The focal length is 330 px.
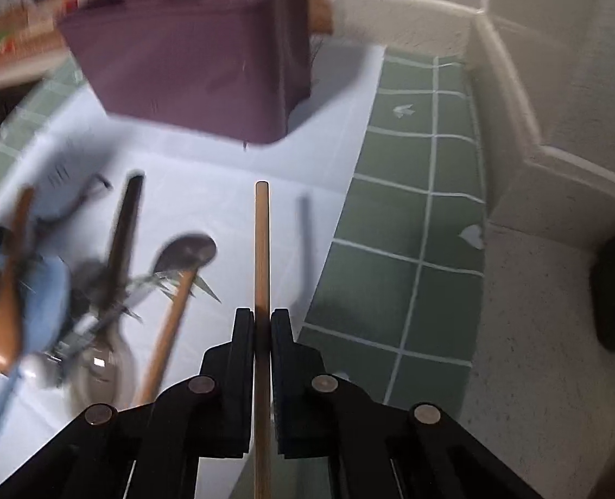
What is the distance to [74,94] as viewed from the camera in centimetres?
26.7

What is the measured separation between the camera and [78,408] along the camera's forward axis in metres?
0.13

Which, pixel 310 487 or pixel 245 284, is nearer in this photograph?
pixel 310 487

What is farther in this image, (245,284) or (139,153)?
(139,153)

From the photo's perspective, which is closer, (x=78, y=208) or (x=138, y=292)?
(x=138, y=292)

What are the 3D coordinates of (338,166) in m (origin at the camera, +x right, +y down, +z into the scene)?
(0.020, -0.052, 0.206)

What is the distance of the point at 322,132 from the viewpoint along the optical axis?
0.22 m

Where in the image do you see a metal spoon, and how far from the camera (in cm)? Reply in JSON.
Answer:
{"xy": [186, 250], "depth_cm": 18.0}

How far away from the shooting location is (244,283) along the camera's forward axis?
17.0 centimetres

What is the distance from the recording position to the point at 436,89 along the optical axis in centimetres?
23.1

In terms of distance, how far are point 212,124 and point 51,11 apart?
417 mm

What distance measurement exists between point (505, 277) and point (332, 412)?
5.70 inches

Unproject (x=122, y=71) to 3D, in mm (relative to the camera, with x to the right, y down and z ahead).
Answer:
(-128, -127, 187)

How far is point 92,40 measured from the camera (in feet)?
0.53

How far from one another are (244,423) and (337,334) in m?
0.09

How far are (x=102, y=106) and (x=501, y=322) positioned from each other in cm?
33.8

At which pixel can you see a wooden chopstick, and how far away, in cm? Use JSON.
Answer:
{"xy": [262, 244], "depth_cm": 14.4}

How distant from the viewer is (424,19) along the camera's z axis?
0.816ft

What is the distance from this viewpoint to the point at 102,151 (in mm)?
223
